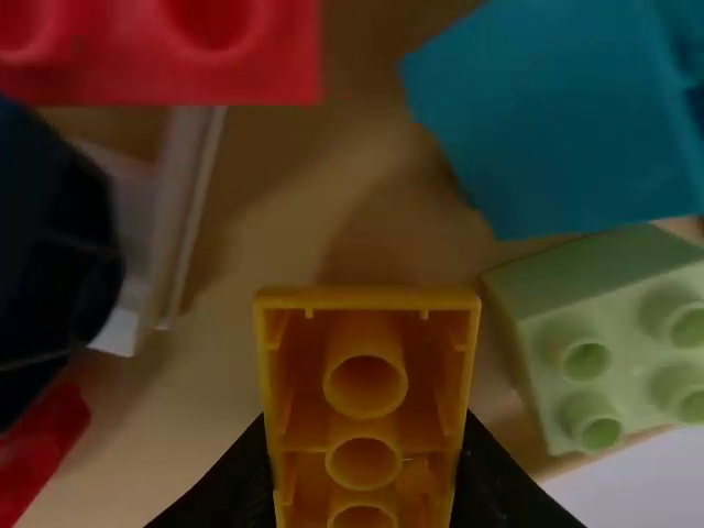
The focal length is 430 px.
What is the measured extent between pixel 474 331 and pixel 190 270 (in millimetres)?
55

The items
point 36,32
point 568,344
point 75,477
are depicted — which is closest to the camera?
point 36,32

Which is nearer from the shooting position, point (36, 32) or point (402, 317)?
point (36, 32)

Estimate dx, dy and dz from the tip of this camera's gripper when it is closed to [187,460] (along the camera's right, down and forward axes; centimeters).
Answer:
(-4.2, 1.2, 0.8)

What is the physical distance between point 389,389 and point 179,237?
0.046 metres

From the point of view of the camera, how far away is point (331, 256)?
84mm

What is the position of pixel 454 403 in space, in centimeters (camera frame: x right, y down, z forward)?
(1.6, 2.3, 7.2)

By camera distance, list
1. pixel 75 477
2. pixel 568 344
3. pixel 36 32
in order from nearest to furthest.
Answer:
1. pixel 36 32
2. pixel 568 344
3. pixel 75 477

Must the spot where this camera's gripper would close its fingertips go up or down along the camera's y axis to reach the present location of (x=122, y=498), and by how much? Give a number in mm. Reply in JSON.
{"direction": "down", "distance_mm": 24}

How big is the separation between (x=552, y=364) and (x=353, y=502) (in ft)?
0.147

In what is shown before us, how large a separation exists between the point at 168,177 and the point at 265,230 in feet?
0.066

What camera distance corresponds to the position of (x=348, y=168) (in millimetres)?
77

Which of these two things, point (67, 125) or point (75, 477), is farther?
point (75, 477)

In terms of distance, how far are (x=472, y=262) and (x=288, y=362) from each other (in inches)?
1.60

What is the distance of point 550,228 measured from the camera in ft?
0.201

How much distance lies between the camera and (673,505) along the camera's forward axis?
0.116 meters

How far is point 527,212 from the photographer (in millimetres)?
62

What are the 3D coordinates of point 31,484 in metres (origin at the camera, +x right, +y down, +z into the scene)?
(-0.061, 0.040, 0.079)

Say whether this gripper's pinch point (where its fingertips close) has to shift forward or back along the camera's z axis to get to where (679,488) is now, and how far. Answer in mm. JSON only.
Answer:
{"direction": "forward", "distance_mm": 19}

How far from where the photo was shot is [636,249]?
0.234 ft

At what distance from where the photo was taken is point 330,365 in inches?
2.75

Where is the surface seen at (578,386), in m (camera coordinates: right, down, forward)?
(0.036, 0.020, 0.071)

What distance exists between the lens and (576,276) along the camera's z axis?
72 mm

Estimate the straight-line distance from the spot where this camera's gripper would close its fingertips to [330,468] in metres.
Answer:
0.020

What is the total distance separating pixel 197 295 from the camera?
87 mm
